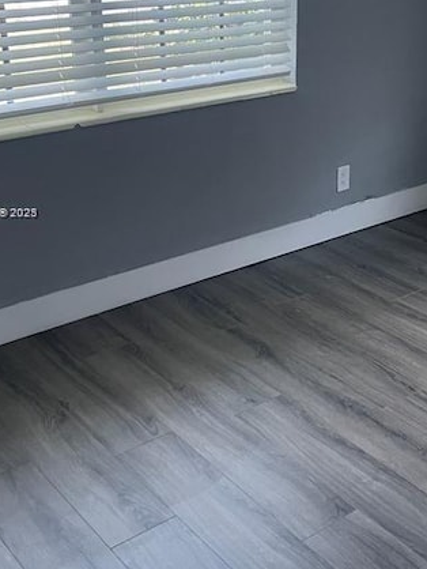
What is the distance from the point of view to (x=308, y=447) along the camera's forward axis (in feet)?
8.46

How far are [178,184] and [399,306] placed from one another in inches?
38.7

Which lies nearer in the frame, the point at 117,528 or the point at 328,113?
the point at 117,528

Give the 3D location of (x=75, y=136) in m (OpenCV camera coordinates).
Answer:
(-0.48, -0.51, 3.04)

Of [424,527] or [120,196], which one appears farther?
[120,196]

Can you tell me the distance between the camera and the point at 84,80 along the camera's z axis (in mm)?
3015

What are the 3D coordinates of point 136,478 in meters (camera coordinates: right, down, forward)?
(-0.21, 0.53, 2.49)

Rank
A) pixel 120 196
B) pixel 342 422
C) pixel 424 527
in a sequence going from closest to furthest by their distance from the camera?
1. pixel 424 527
2. pixel 342 422
3. pixel 120 196

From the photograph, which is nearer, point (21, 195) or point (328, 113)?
point (21, 195)

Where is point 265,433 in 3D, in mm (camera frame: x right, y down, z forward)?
(160, 445, 2646)

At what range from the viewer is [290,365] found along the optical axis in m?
2.98

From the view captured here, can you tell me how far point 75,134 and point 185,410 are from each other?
1.03m

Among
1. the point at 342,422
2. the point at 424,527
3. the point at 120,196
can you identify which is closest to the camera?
the point at 424,527

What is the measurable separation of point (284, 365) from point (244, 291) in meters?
0.57

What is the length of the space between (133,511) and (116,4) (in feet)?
5.49

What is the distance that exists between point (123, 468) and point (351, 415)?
2.35ft

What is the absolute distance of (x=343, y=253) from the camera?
150 inches

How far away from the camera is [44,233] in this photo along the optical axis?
3.09 metres

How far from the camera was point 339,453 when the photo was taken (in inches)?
100

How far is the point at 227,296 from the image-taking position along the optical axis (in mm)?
3454

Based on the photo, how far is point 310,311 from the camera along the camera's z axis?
3341mm

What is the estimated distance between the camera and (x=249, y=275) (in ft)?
11.9

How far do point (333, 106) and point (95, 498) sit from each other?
2029 millimetres
